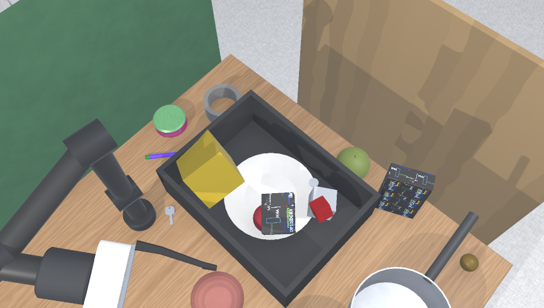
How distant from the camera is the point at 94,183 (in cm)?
121.3

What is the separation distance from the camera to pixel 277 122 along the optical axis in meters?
1.179

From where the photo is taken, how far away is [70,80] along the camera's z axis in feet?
3.516

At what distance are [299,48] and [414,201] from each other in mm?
1325

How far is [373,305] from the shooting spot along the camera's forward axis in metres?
1.068

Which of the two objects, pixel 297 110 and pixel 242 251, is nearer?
pixel 242 251

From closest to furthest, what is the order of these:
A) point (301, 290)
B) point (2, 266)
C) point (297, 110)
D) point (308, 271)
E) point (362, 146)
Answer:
point (2, 266), point (308, 271), point (301, 290), point (297, 110), point (362, 146)

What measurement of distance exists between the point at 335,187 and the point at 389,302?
0.946 ft

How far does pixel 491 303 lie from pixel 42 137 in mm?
1535

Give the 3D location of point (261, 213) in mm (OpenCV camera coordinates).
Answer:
(-24, 133, 1093)

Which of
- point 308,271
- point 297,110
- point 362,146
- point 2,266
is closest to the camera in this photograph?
point 2,266

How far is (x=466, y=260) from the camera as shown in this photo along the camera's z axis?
1078 mm

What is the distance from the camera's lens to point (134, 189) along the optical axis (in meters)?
1.020

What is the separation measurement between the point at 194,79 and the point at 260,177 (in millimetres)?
420

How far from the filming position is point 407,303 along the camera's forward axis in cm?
106.9

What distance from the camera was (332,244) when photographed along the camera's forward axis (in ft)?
3.319

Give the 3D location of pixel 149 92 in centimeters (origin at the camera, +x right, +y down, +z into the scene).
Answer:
(-32.9, -16.5, 132.2)

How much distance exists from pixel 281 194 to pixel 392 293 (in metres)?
0.329

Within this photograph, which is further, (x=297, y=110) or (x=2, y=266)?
(x=297, y=110)

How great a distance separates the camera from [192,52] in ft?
4.457

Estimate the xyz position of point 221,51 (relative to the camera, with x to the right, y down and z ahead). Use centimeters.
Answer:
(-23.1, -46.8, 224.9)

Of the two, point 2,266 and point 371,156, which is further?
point 371,156

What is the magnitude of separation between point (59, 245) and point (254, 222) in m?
0.459
